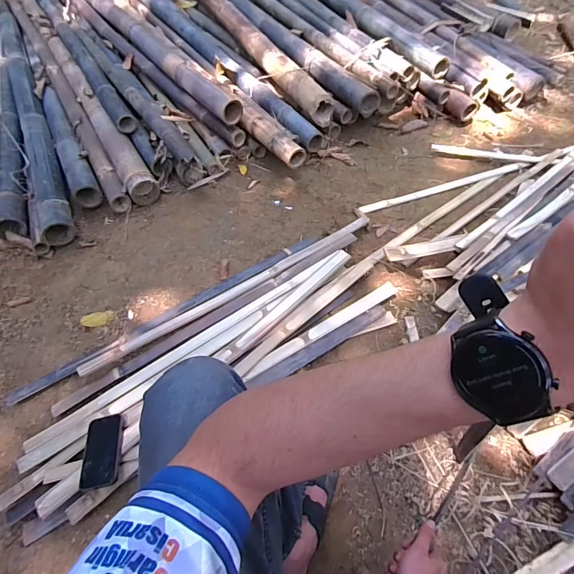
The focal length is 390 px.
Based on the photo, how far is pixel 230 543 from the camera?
0.859ft

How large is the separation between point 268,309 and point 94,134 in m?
1.012

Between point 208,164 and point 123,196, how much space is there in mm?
308

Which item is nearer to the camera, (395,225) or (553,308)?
(553,308)

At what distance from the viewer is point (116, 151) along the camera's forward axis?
138.6 cm

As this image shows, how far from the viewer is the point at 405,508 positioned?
0.753m

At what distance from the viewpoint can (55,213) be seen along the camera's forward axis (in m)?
1.169

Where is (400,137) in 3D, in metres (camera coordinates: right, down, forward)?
(0.429, -0.566, 1.465)

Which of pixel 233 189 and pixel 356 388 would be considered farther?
pixel 233 189

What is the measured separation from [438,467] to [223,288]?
66.5 cm

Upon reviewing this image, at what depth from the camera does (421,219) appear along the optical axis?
3.984ft

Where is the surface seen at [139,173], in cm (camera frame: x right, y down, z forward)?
(-48.3, -37.0, 126.9)

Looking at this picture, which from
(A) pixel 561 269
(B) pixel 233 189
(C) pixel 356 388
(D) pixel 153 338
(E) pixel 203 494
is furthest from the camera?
(B) pixel 233 189

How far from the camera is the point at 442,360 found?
0.212 m

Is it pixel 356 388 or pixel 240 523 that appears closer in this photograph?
pixel 356 388

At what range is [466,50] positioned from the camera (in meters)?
1.591

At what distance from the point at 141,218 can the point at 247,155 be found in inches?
17.63

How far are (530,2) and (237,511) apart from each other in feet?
9.340

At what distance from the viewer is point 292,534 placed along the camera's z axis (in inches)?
23.48

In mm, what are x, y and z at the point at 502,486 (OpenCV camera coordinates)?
(419, 388, 754)

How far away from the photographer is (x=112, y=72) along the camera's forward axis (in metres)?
1.605

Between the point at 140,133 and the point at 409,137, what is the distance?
3.310 ft

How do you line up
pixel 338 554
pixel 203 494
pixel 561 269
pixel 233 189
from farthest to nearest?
pixel 233 189, pixel 338 554, pixel 203 494, pixel 561 269
